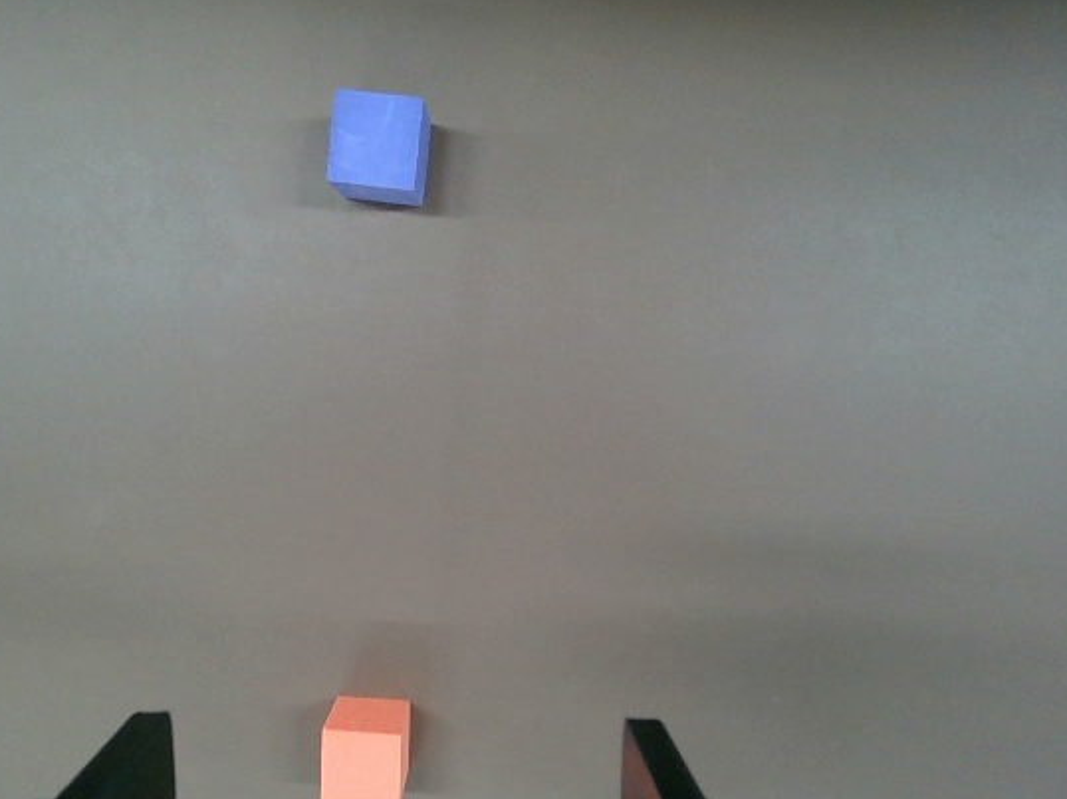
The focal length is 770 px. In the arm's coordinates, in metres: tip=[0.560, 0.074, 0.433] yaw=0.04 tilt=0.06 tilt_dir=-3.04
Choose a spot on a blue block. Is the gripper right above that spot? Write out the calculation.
Blue block: at (381, 131)
Spot straight below the gripper: (467, 463)
Offset right in the picture ≈ -0.054 m
Offset up in the picture ≈ 0.230 m
Picture right, in the arm's axes = (cos(yaw), sin(yaw)) = (cos(0.04), sin(0.04)) = (0.999, 0.040)
Picture up, in the arm's axes = (-sin(yaw), cos(yaw)) = (-0.040, 0.999)
Move = offset right × picture right + offset up × picture up = -0.054 × (0.999, 0.040) + 0.230 × (-0.040, 0.999) = (-0.063, 0.228) m
Goal = tip + move = (0.560, 0.074) + (-0.063, 0.228) = (0.497, 0.302) m
Distance to move = √((-0.063)² + 0.228²) = 0.237 m
Lined up (within 0.02 m)? 0.237 ≥ 0.02, so no
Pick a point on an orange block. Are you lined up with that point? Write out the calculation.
Orange block: at (367, 728)
Spot straight below the gripper: (467, 463)
Offset right in the picture ≈ -0.076 m
Offset up in the picture ≈ -0.198 m
Picture right, in the arm's axes = (cos(yaw), sin(yaw)) = (cos(0.04), sin(0.04)) = (0.999, 0.040)
Picture up, in the arm's axes = (-sin(yaw), cos(yaw)) = (-0.040, 0.999)
Move = offset right × picture right + offset up × picture up = -0.076 × (0.999, 0.040) + (-0.198) × (-0.040, 0.999) = (-0.068, -0.201) m
Goal = tip + move = (0.560, 0.074) + (-0.068, -0.201) = (0.492, -0.127) m
Distance to move = √((-0.068)² + (-0.201)²) = 0.212 m
Lined up (within 0.02 m)? 0.212 ≥ 0.02, so no
